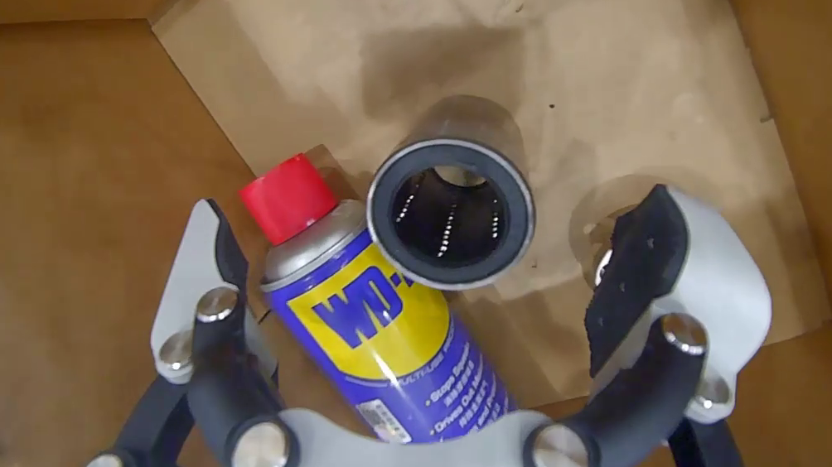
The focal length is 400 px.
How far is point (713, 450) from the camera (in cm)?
7.1
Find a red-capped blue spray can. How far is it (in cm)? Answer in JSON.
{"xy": [376, 332], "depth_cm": 15.2}
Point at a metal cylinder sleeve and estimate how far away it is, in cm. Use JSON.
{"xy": [450, 150], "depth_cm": 10.9}
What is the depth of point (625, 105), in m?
0.161
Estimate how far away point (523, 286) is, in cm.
20.1
